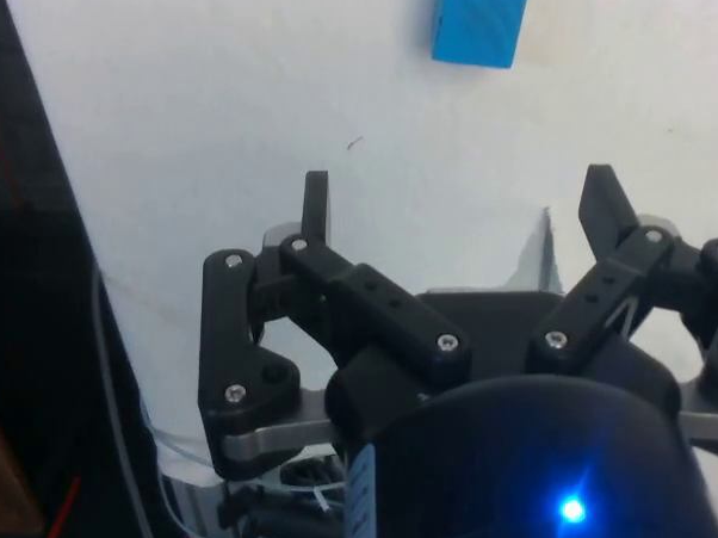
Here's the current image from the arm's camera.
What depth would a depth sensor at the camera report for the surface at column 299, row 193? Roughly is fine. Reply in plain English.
I'd say 23 inches.
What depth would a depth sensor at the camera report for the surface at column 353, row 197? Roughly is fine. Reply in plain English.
I'd say 23 inches.
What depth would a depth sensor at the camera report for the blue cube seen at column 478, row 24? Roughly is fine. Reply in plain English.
I'd say 17 inches.
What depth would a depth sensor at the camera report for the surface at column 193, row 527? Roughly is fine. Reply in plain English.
I'd say 33 inches.
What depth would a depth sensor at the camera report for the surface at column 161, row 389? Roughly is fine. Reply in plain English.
I'd say 28 inches.
